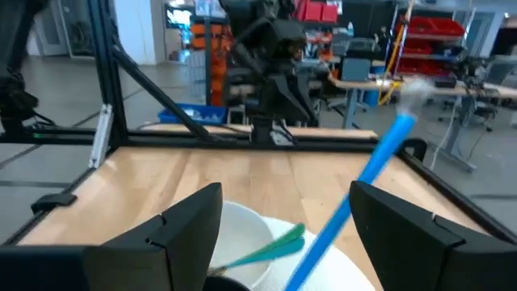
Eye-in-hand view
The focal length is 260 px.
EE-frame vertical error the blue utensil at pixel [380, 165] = Up 10 millimeters
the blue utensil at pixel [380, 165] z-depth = 108 millimeters
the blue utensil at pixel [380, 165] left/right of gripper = Right
